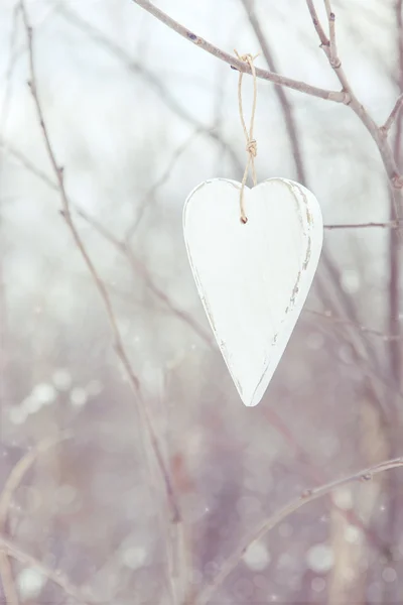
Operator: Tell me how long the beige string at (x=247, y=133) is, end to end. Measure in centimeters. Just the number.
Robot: 7.7
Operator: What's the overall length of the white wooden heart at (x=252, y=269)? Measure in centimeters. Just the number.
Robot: 10.1
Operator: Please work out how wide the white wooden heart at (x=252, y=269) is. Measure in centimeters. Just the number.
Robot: 5.8
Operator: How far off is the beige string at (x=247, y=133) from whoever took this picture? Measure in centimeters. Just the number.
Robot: 43.9
